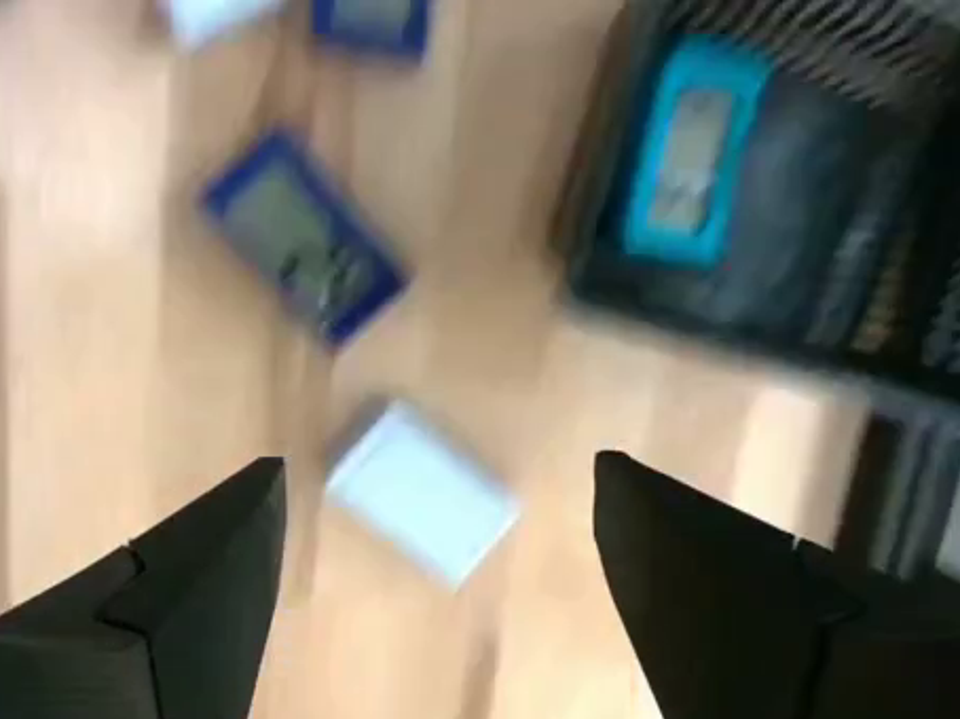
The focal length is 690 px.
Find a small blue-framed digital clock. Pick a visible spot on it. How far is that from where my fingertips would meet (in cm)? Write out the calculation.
Where the fingertips would meet: pixel (457, 496), depth ≈ 10.9 cm
Small blue-framed digital clock: pixel (715, 75), depth ≈ 21.7 cm
Forward = object depth − fingertip depth = 21.7 − 10.9 = 10.8 cm
Right of the fingertips ≈ 9.2 cm
Down from the fingertips ≈ -11.4 cm
Straight-line distance = √(forward² + right² + down²) = √(10.8² + 9.2² + (-11.4)²) = 18.2 cm
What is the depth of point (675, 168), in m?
0.222
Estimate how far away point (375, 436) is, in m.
0.223
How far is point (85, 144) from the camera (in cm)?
20.2
